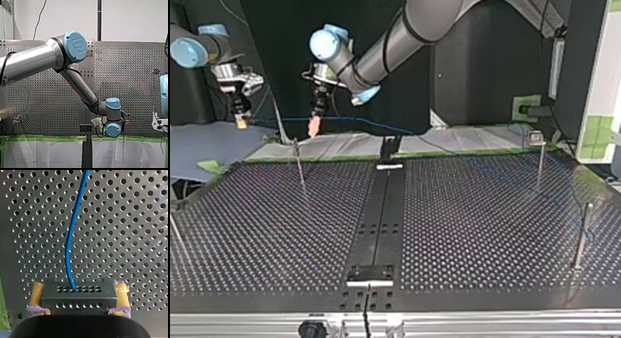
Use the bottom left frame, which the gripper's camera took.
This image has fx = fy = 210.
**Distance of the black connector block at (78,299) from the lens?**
I'd estimate 100 mm.

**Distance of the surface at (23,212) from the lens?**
I'd estimate 351 mm.

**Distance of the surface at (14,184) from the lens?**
I'd estimate 331 mm.

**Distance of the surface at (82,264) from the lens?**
I'd estimate 375 mm.

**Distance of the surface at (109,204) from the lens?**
I'd estimate 333 mm.

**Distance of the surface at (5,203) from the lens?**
I'd estimate 350 mm.

